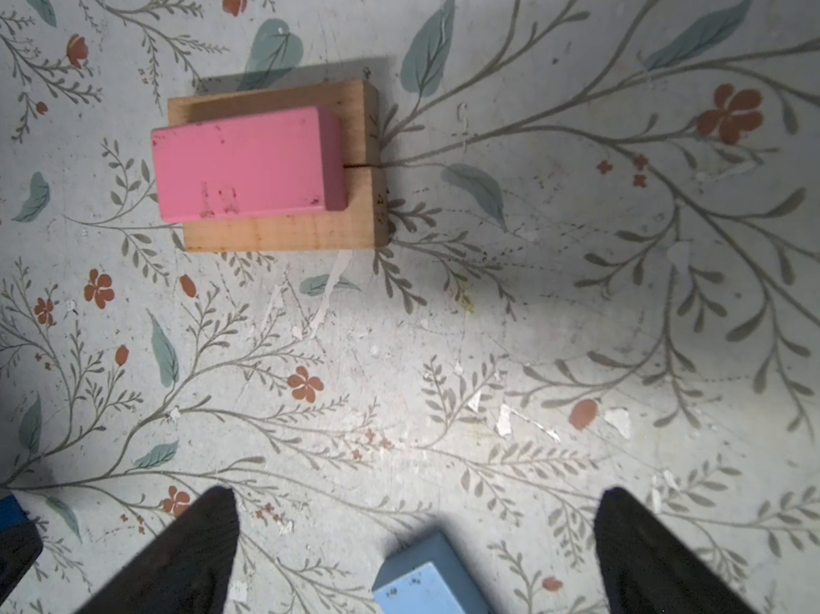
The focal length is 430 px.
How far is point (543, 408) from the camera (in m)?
0.144
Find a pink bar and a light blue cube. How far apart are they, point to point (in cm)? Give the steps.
Pink bar: pixel (259, 166), depth ~ 12.9 cm
Light blue cube: pixel (433, 602), depth ~ 14.7 cm
Gap across the image ~ 14.7 cm
Depth gap = 14.7 - 12.9 = 1.8 cm
Distance = sqrt(gap across the image**2 + depth gap**2) = sqrt(14.7**2 + 1.8**2) = 14.8 cm
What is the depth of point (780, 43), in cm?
11.6
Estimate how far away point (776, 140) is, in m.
0.119
